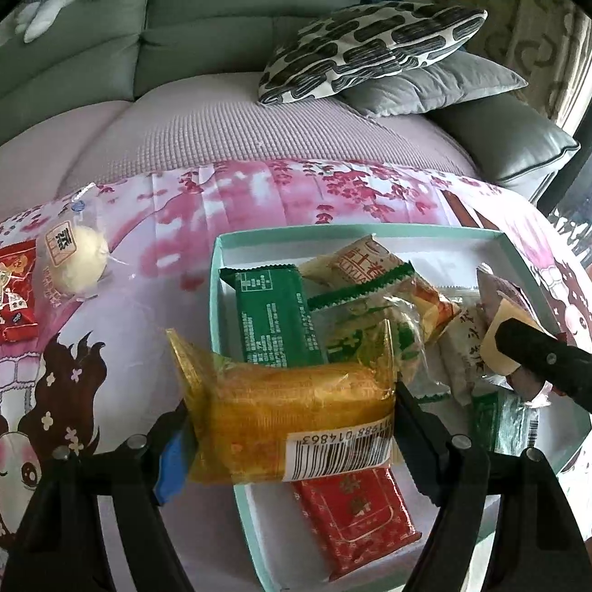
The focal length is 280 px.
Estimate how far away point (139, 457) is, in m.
0.064
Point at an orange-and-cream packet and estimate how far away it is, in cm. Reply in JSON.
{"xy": [370, 264], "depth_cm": 16.6}
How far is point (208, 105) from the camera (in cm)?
35.6
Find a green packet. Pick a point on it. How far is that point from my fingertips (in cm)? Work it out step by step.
Where the fingertips would meet: pixel (295, 386), depth: about 13.1 cm
Green packet: pixel (275, 314), depth: about 15.5 cm
Forward = object depth - fingertip depth = 15.5 - 13.1 = 2.4 cm
Right of the fingertips: about -1.1 cm
Down from the fingertips: about -3.4 cm
Total distance = sqrt(forward^2 + right^2 + down^2) = sqrt(2.4^2 + (-1.1)^2 + (-3.4)^2) = 4.3 cm
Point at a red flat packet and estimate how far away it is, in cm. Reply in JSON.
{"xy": [352, 515], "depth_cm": 11.8}
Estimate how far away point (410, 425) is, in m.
0.085
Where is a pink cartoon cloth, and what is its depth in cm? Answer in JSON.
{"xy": [252, 201], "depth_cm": 24.1}
